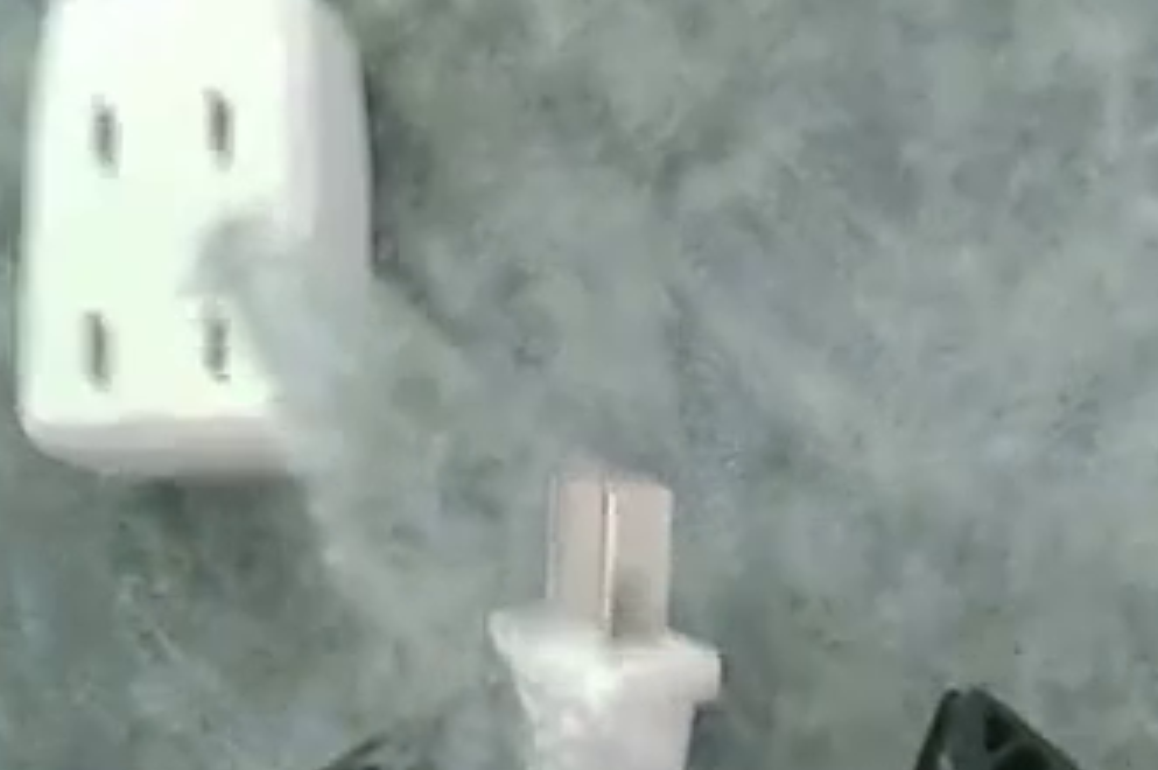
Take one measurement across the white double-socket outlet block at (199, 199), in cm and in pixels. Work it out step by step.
True span ~ 3.3 cm
Opposite edges: (25, 189), (367, 210)
Span in pixels = sqrt((367 - 25)**2 + (210 - 189)**2) = 343 px
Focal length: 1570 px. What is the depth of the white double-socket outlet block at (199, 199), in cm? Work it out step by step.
Distance from the camera = focal length * true span / span in pixels = 1570 * 3.3 / 343 = 15.1 cm
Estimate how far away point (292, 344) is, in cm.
15.1
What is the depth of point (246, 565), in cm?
16.7
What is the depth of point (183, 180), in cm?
15.3
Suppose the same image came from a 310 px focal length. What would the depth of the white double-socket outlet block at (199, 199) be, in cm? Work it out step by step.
Distance from the camera = focal length * true span / span in pixels = 310 * 3.3 / 343 = 3.0 cm
